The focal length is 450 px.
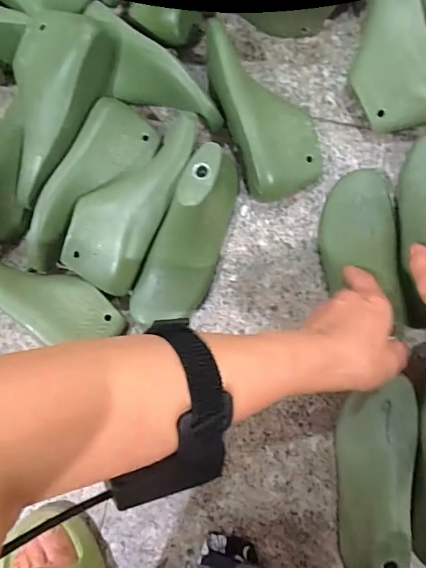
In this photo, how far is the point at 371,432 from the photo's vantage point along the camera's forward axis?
1.323 feet

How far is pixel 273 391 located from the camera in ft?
0.828

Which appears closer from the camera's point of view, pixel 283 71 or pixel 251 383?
pixel 251 383

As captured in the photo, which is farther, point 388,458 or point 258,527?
point 258,527

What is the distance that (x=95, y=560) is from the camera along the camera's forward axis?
1.452ft

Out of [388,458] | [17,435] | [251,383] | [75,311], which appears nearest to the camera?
[17,435]

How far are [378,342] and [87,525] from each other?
1.126 ft

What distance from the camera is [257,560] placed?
435 mm

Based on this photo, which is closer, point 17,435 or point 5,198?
point 17,435

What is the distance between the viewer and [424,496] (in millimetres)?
389

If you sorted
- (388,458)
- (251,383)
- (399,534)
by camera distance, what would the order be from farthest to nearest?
1. (388,458)
2. (399,534)
3. (251,383)

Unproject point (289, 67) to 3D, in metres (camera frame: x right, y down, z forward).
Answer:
(0.083, -0.233, 0.482)

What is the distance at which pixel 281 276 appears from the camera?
0.461 m

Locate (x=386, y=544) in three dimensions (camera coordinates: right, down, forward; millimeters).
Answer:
(140, 209, 360)

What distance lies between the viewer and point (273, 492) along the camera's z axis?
44.3 centimetres

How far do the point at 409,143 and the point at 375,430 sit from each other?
0.936 feet

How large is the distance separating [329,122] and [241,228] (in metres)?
0.146

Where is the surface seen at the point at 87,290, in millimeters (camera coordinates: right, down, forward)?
(-127, 7, 451)

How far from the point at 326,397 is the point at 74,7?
49.1 centimetres

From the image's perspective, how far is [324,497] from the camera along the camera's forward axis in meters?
0.435

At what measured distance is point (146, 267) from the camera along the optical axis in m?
0.444

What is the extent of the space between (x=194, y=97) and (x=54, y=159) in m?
0.148

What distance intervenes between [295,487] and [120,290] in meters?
0.261
